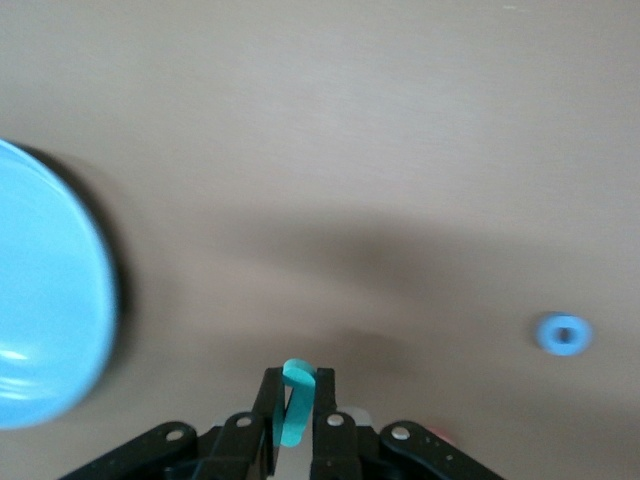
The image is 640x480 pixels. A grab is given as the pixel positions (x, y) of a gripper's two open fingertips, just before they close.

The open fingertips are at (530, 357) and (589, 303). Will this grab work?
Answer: Yes

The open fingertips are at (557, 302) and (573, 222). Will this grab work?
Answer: No

